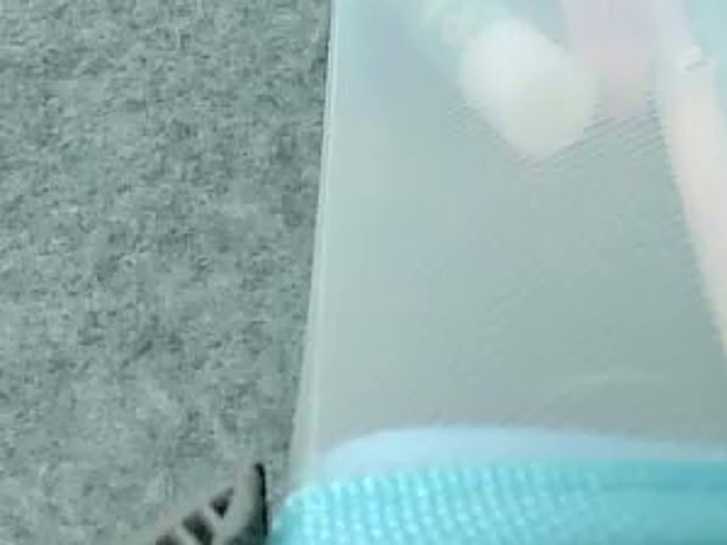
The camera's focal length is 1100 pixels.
**Question:** Can you measure the surface at (57, 81) to the white glue stick at (497, 71) (mm)?
**Answer:** 122 mm

**Question:** does the surface at (200, 412) exceed 340 mm in distance from the camera
Return a boolean.
**Answer:** False

**Question:** Could you estimate how far the white glue stick at (497, 71) is from the camera (mm)?
**Answer:** 231 mm

